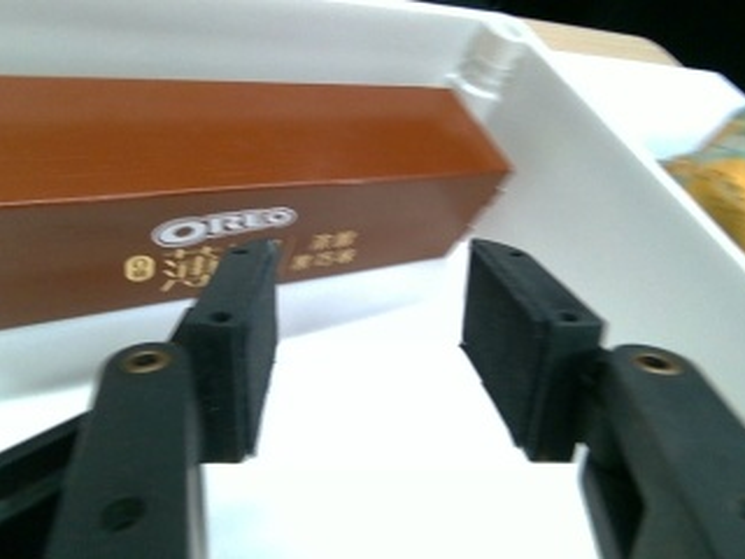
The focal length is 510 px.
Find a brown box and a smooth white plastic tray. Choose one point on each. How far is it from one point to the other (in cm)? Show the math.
Brown box: at (61, 194), depth ≈ 11.8 cm
Smooth white plastic tray: at (389, 476), depth ≈ 15.9 cm
Gap in the image plane ≈ 11.6 cm
Depth gap = 15.9 - 11.8 = 4.1 cm
Straight-line distance = sqrt(gap in the image plane^2 + depth gap^2) = sqrt(11.6^2 + 4.1^2) = 12.3 cm
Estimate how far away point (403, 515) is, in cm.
15.3
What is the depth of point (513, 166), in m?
0.208
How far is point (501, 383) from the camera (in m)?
0.091
